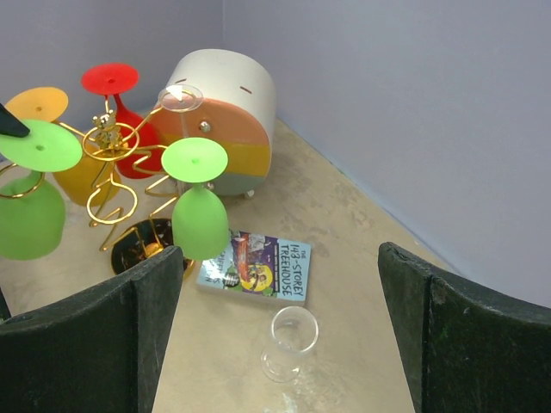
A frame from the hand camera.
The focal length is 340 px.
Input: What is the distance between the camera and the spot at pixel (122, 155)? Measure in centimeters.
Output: 42.2cm
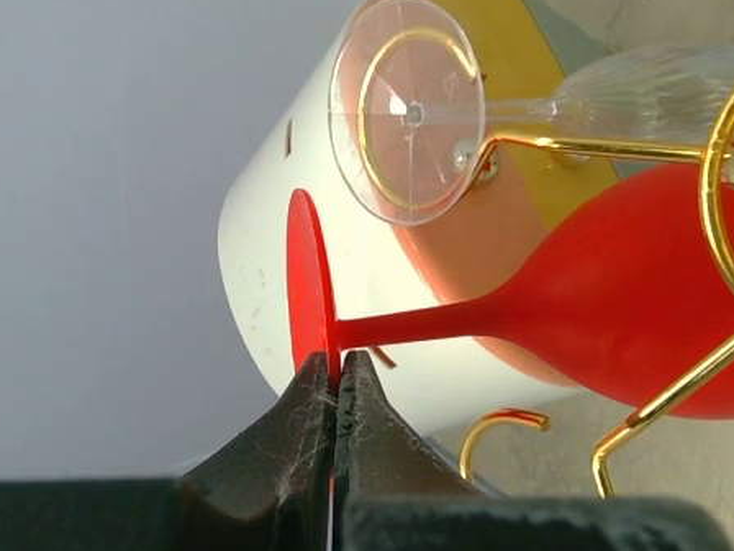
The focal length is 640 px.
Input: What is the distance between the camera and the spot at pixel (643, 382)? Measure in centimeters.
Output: 16.6cm
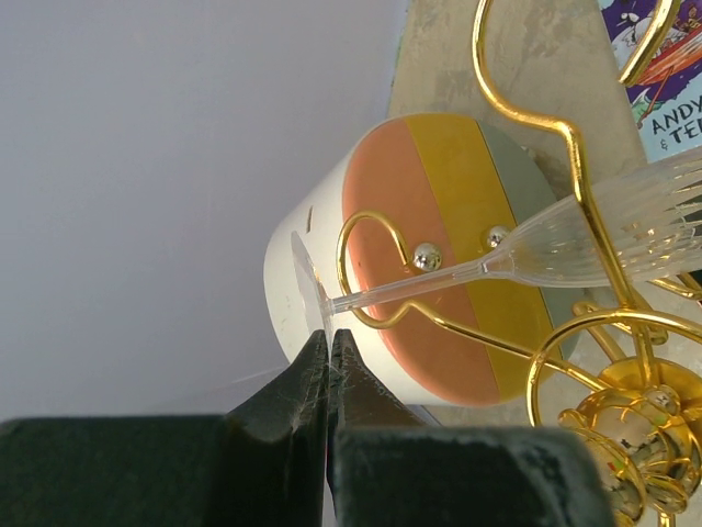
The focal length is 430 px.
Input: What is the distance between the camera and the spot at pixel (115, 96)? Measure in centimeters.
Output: 42.1cm
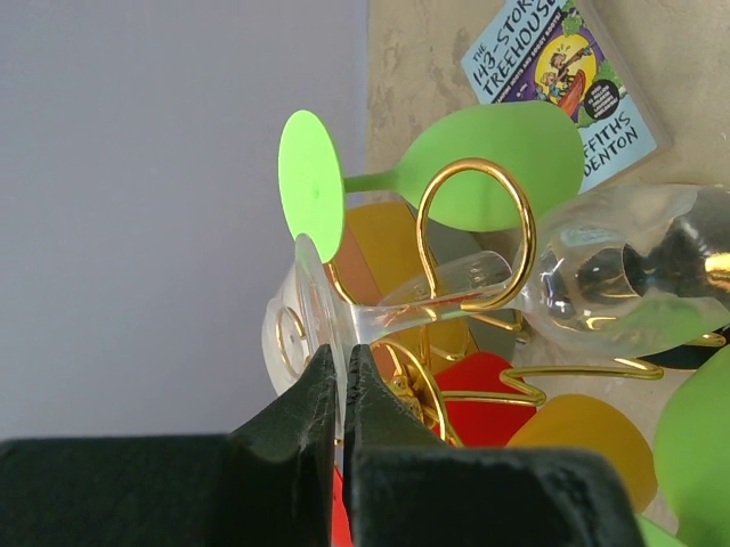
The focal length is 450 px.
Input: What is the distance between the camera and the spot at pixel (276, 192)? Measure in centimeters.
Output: 66.5cm
